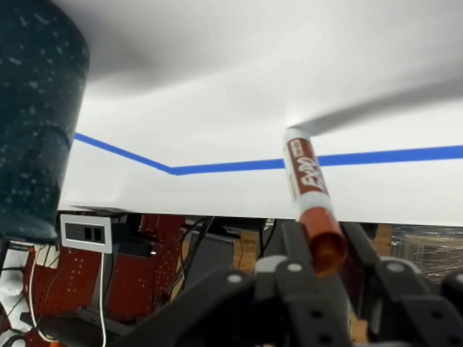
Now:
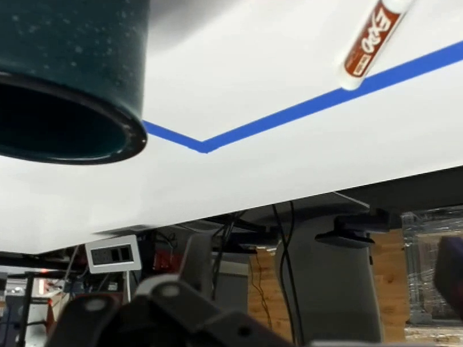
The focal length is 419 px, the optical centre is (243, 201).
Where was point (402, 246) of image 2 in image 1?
[389, 242]
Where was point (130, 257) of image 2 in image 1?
[102, 239]
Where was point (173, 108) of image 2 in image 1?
[137, 141]
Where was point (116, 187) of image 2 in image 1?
[88, 181]
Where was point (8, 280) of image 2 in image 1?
out of view
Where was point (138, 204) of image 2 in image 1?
[112, 195]
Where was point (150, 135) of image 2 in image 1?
[115, 154]
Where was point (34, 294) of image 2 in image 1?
hidden
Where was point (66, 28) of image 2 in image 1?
out of view
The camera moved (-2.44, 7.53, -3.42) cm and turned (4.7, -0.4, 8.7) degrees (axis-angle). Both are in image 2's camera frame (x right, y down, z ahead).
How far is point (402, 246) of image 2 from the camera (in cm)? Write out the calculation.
In image 1: (389, 242)
Lens distortion: small
Corrected for the turn = (389, 242) rotated by (-4.7, 0.4, -8.7) degrees = (401, 254)
Shift in y = 254 − 246 = 8 px, too small to triangulate
Estimated depth ≈ 370.2 cm
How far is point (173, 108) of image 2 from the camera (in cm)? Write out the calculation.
In image 1: (137, 141)
Lens distortion: small
Corrected for the turn = (137, 141) rotated by (-4.7, 0.4, -8.7) degrees = (136, 192)
Shift in y = 192 − 108 = 84 px
Pixels from centre = 192 − 201 = -9 px
Depth = (focal length × move down − pixels from centre × move ahead) ÷ shift = (419 × 7.53 − (-9) × (-3.42)) ÷ 84 = (3155.07 − 30.78) ÷ 84 = 3124.29 ÷ 84 = 37.2 cm
